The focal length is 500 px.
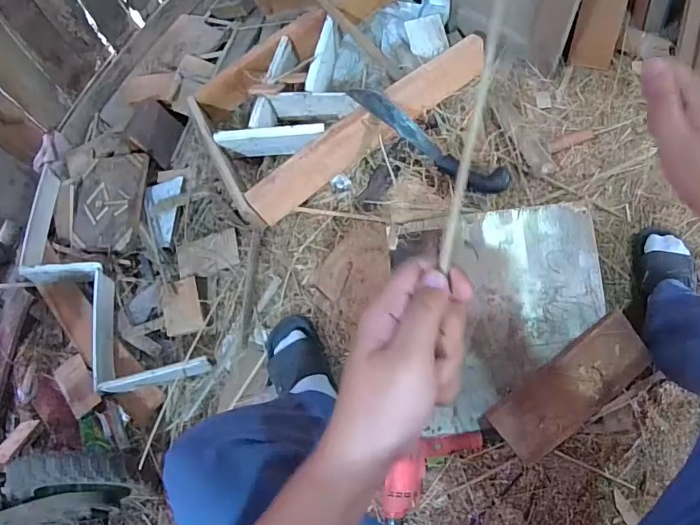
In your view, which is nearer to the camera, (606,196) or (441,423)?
(441,423)

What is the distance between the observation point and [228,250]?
3.552 feet

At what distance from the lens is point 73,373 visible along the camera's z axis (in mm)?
1073

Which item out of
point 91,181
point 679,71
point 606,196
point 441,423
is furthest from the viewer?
point 91,181

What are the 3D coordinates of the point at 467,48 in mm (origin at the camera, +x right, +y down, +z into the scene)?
(235, -458, 963)

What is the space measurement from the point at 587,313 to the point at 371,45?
815 mm

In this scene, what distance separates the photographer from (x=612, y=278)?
0.822 meters

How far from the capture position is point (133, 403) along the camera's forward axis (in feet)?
3.377

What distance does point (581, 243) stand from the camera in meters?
0.674

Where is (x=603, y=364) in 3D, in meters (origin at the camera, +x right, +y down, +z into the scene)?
(0.355, 0.152, 0.630)

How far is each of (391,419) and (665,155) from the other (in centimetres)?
25.5

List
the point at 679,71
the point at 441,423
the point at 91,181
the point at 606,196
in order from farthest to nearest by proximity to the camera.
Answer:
1. the point at 91,181
2. the point at 606,196
3. the point at 441,423
4. the point at 679,71

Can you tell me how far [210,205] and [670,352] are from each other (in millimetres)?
1011

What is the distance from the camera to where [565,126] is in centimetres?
92.3

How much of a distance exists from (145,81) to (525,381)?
1291 mm

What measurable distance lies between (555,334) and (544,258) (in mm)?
114

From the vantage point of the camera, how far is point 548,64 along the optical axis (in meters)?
0.942

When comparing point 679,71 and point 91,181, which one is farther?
point 91,181

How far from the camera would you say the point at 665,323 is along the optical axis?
64.0 centimetres

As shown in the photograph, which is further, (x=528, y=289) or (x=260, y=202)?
(x=260, y=202)

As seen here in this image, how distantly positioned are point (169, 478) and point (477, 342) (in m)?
0.450

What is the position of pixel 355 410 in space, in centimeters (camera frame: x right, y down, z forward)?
(0.1, 8.5, 27.8)

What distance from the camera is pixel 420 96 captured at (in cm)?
99.0
